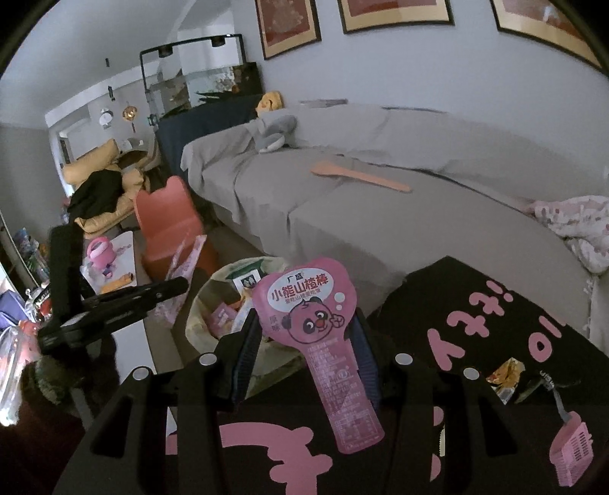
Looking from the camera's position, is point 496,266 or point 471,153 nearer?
point 496,266

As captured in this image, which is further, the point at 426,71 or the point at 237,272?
the point at 426,71

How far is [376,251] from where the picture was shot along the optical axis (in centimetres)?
56.2

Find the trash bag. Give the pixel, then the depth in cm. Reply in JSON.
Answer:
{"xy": [202, 305], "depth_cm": 39.5}

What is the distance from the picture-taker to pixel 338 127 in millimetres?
1163

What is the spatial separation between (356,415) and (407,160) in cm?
108.7

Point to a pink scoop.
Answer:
(573, 453)

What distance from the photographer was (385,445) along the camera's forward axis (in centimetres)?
18.4

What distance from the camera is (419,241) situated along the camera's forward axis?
1.776 feet

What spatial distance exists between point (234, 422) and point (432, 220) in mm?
651

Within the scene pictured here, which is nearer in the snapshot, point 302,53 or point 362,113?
point 362,113

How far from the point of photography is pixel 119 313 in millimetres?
142

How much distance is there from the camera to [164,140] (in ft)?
4.661

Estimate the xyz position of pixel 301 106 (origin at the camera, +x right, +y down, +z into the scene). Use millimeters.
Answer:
(-24, -983, 1326)

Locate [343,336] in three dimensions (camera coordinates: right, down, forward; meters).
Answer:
(0.017, 0.036, 0.100)

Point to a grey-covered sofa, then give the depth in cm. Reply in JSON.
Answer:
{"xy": [343, 213], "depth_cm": 71.1}

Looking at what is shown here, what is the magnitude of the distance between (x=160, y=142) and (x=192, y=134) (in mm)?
280

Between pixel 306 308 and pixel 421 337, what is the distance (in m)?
0.269

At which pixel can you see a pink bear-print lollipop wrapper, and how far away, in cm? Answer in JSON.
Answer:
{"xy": [312, 324], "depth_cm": 10.2}

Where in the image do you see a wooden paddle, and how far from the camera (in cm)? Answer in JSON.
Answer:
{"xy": [358, 177], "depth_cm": 85.6}

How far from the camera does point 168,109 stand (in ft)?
4.838

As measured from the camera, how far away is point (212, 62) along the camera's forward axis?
206.6 centimetres
